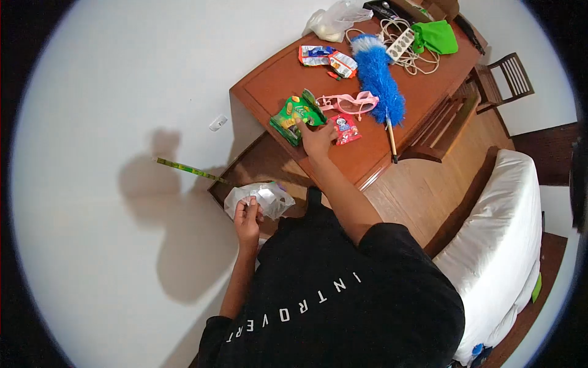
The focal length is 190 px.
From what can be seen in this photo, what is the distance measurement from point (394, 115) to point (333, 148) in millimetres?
244

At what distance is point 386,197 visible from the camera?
4.427 ft

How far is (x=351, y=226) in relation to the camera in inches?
14.65

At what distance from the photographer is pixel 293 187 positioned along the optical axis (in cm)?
134.8

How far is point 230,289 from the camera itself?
1.202ft

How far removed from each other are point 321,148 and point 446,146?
0.456 meters

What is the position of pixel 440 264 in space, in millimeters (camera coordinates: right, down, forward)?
(1061, 590, 1005)

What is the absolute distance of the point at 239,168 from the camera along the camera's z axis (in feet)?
4.281

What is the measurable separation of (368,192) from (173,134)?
1.268 m

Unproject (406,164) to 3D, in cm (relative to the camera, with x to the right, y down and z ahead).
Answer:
(87.8, -16.8, 133.5)

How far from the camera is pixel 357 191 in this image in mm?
380

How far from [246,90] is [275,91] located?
10.6cm

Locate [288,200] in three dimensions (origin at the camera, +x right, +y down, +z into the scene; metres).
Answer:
(-0.028, 0.043, 0.537)

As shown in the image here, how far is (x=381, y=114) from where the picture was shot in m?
0.554

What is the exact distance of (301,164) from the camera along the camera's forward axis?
587 mm

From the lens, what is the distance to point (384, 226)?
0.348 metres
